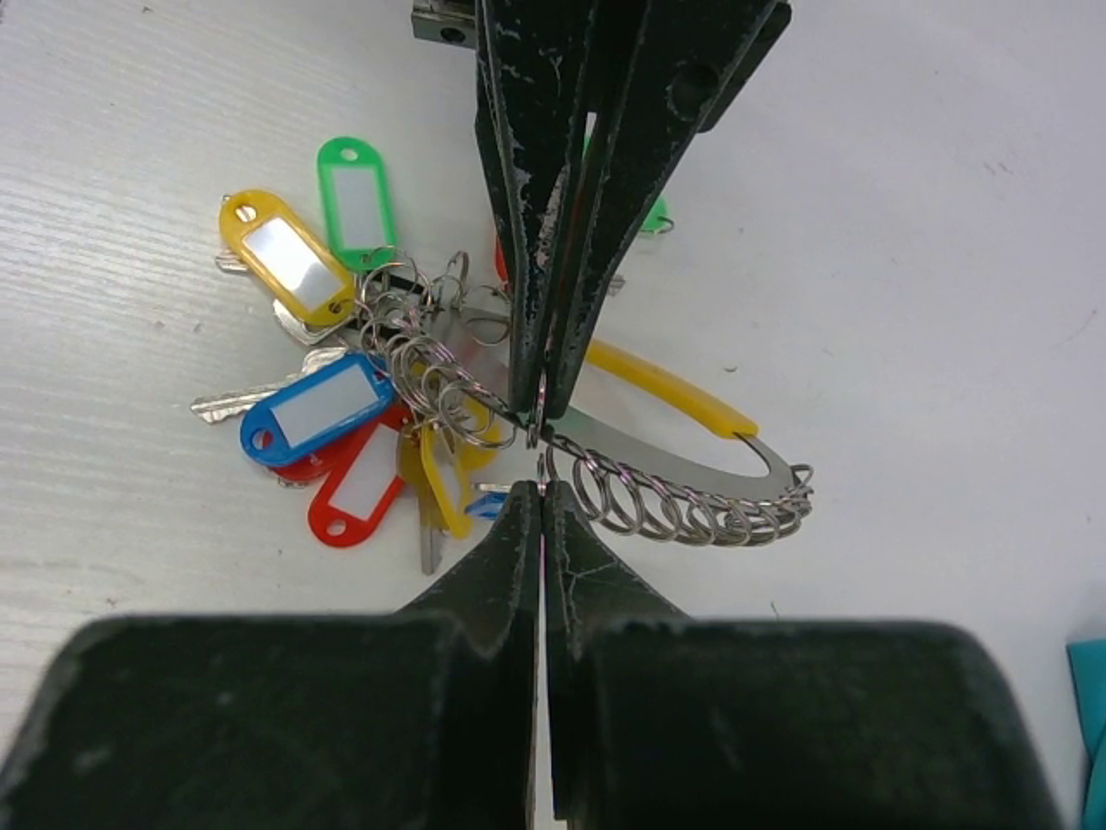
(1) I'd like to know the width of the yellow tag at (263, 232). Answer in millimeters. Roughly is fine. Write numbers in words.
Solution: Twenty-one millimetres.
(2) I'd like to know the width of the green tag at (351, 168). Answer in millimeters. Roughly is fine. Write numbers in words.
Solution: Twenty-two millimetres.
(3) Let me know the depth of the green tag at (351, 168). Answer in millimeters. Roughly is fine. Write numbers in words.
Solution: Two hundred twenty-five millimetres.
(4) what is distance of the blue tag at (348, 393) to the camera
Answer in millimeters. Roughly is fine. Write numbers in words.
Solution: Two hundred two millimetres.
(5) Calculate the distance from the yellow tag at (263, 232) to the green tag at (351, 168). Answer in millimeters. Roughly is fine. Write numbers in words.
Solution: Thirty-eight millimetres.
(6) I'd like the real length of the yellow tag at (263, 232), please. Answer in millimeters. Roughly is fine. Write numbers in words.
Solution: Fifty millimetres.
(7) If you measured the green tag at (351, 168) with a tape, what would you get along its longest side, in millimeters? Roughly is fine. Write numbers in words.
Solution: Forty-six millimetres.
